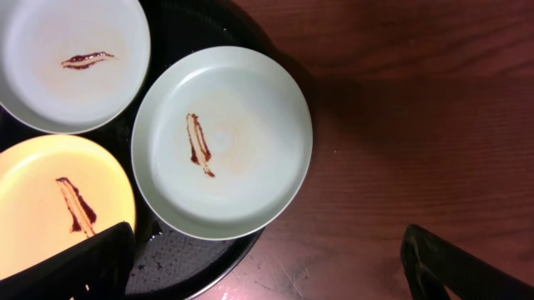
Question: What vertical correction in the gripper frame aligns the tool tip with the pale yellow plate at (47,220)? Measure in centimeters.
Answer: down: 11.7 cm

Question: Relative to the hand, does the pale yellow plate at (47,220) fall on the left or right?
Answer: left

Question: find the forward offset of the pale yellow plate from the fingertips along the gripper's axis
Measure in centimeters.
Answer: 15.4 cm

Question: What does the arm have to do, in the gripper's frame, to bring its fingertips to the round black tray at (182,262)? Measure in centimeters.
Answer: left: 8.4 cm, down: 14.8 cm, forward: 12.8 cm

